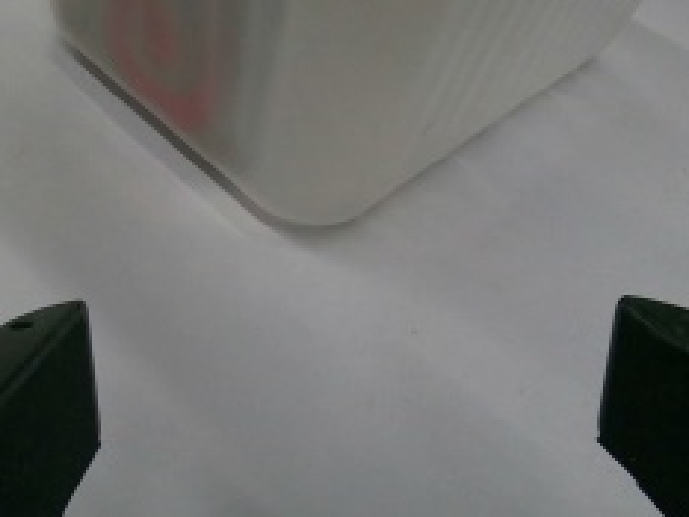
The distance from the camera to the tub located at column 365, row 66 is 14.0 cm.
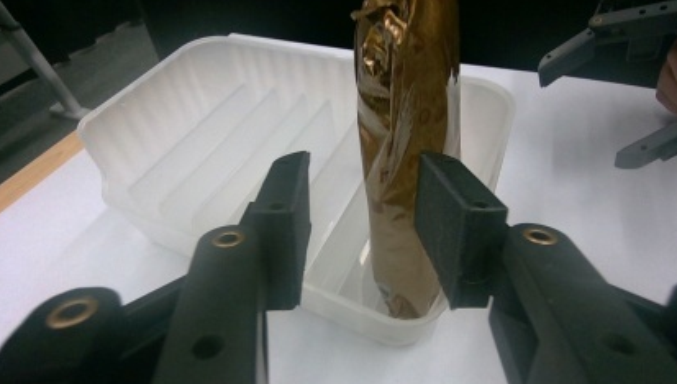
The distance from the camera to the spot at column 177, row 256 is 25.5 cm.
